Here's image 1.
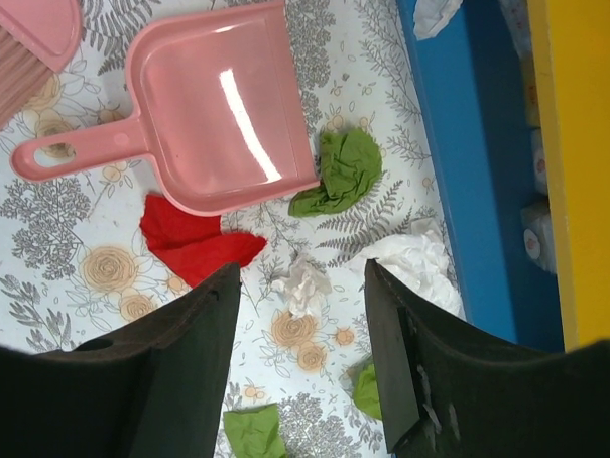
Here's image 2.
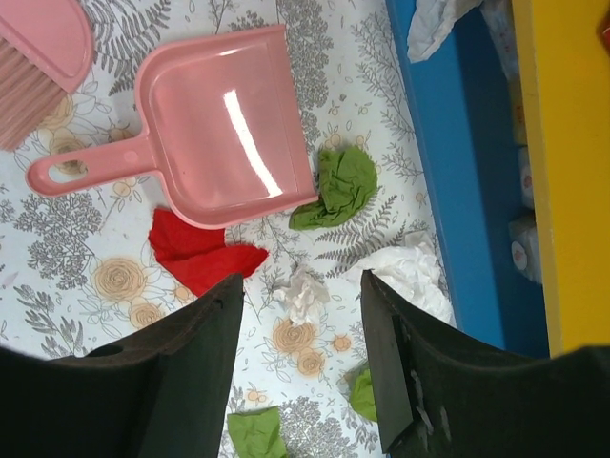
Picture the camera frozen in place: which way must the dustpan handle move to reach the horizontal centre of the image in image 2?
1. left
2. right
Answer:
2
